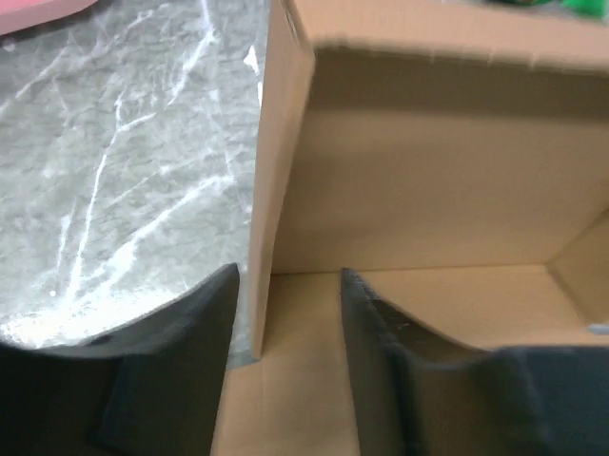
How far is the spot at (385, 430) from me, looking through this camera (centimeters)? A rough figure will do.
7 cm
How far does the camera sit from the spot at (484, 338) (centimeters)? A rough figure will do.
26 cm
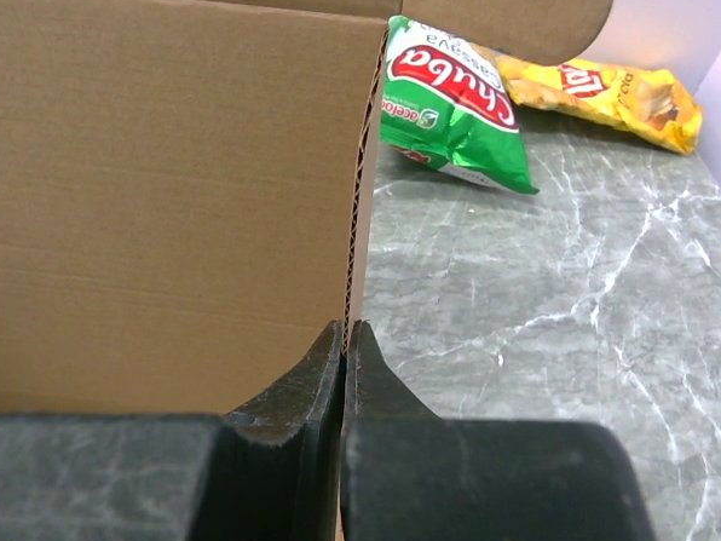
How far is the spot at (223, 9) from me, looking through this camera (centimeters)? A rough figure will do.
12 cm
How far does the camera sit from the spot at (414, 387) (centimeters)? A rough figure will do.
32 cm
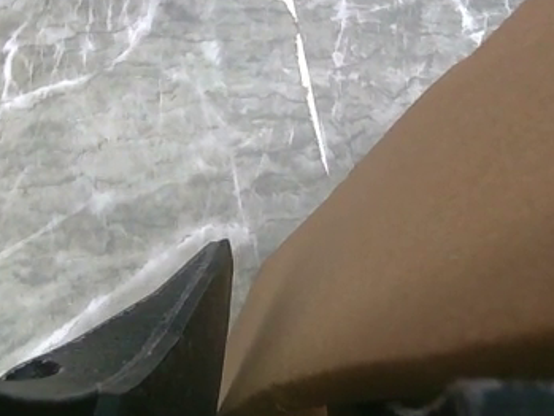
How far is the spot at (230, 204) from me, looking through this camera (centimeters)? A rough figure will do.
22 cm
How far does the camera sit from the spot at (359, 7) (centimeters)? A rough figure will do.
27 cm
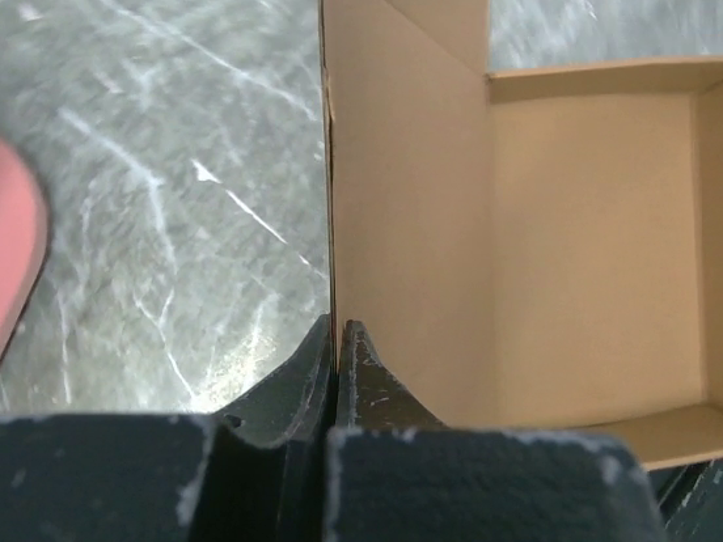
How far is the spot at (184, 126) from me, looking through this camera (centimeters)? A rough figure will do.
41 cm
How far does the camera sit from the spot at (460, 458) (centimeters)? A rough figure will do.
3 cm
